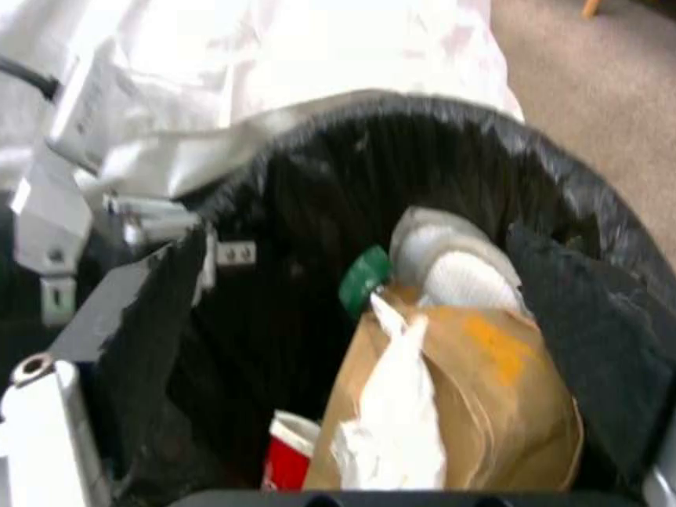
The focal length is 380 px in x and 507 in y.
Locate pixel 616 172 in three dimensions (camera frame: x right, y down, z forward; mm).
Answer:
(553, -121, 766)

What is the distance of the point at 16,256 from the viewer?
16.4 centimetres

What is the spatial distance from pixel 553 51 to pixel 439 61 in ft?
3.019

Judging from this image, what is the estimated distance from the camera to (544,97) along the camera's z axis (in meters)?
0.927

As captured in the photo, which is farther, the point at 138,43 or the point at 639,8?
the point at 639,8

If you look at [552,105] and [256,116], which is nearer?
[256,116]

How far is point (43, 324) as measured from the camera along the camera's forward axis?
178 mm

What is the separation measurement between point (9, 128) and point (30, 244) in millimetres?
168

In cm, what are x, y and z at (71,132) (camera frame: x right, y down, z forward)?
(-12.9, -4.4, 17.9)

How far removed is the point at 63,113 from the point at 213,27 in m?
0.135

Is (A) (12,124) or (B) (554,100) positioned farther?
(B) (554,100)

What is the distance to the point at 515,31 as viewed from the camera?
111.1 centimetres

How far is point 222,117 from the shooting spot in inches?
11.98

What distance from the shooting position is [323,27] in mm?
277

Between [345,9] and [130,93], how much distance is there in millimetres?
165

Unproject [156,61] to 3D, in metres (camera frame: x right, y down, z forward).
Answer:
(-0.135, -0.107, 0.276)

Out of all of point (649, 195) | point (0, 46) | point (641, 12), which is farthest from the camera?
point (641, 12)

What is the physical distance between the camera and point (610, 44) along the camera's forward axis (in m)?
1.007

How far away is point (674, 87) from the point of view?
2.883ft

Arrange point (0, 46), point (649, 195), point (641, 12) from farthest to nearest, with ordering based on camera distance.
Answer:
point (641, 12) → point (649, 195) → point (0, 46)

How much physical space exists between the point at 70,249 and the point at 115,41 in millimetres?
145

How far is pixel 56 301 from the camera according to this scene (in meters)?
0.179

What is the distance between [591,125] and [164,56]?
903 mm
